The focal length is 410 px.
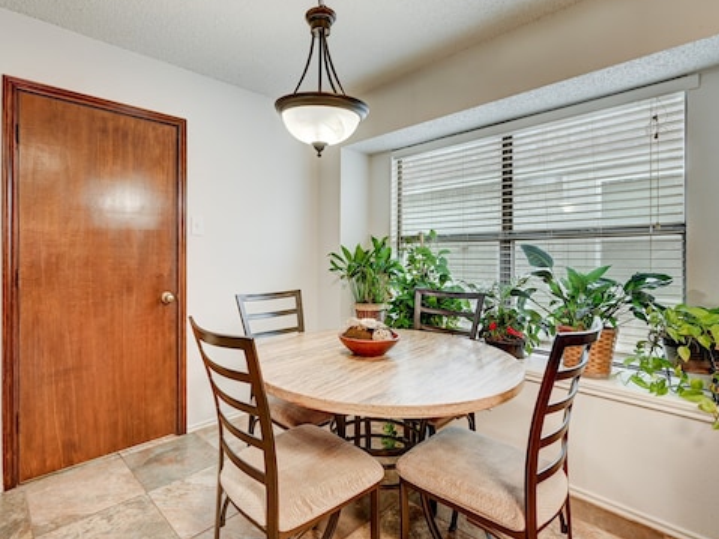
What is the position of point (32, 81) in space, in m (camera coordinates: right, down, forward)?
(-1.74, -1.00, 2.00)

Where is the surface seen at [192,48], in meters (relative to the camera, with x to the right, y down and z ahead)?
(-1.03, -1.36, 2.39)

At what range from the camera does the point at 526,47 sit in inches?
91.3

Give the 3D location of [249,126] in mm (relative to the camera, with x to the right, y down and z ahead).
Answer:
(-851, -1100, 3064)

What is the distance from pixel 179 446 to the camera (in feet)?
8.42

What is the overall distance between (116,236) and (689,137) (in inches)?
124

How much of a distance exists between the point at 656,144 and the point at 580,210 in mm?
484

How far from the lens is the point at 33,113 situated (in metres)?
2.03

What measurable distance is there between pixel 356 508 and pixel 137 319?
1.67 meters

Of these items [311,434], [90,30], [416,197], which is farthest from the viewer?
[416,197]

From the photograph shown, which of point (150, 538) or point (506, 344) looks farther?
point (506, 344)

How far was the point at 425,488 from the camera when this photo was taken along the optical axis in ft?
4.80

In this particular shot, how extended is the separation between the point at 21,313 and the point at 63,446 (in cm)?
78

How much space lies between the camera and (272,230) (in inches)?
128

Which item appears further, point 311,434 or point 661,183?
point 661,183

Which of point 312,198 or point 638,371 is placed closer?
point 638,371

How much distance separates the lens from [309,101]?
1.58 metres

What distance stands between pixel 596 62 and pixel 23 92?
9.62 ft

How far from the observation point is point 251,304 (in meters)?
3.17

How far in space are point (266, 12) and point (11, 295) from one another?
1.98m

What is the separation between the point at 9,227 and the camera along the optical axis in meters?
1.97

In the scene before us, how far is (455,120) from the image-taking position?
2799mm

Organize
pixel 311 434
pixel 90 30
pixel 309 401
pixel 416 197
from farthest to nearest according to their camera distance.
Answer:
pixel 416 197 → pixel 90 30 → pixel 311 434 → pixel 309 401
